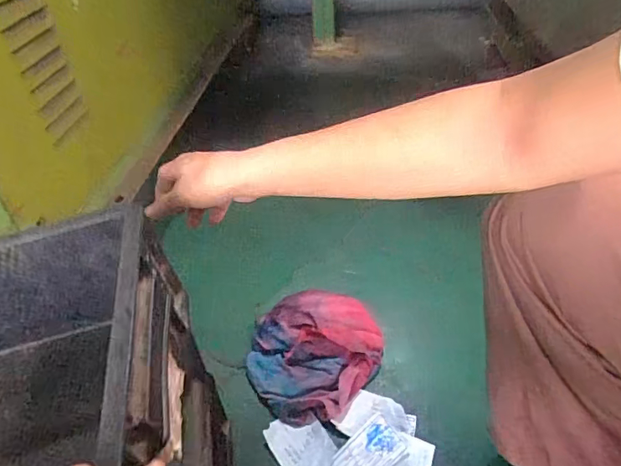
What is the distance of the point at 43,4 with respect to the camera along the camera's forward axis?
532 millimetres

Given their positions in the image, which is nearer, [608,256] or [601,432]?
[608,256]

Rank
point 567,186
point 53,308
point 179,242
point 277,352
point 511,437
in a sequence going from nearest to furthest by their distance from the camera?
1. point 567,186
2. point 53,308
3. point 511,437
4. point 277,352
5. point 179,242

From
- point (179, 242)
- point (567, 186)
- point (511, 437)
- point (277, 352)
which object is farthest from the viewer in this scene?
point (179, 242)

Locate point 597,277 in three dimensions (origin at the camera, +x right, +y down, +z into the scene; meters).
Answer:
(0.206, 0.031, 0.337)

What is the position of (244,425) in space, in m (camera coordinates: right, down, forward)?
(-0.084, 0.246, 0.605)

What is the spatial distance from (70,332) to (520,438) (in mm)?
444

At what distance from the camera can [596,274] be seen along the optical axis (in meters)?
0.337

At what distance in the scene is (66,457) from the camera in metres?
0.355

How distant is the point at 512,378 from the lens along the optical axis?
455mm

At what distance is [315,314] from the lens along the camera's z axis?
0.690 m

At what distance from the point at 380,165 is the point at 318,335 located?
35.7 centimetres

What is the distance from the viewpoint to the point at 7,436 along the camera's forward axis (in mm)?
380

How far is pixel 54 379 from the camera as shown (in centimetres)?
40.1

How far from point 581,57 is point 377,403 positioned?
1.588ft

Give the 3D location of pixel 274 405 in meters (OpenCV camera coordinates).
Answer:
(-0.049, 0.229, 0.629)

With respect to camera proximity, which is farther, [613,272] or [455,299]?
[455,299]

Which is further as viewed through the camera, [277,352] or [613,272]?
[277,352]

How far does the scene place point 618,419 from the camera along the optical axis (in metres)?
0.404

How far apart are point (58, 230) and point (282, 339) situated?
38.6cm

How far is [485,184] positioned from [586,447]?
0.894ft

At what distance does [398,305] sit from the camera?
75.1cm

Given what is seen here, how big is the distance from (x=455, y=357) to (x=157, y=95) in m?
0.733
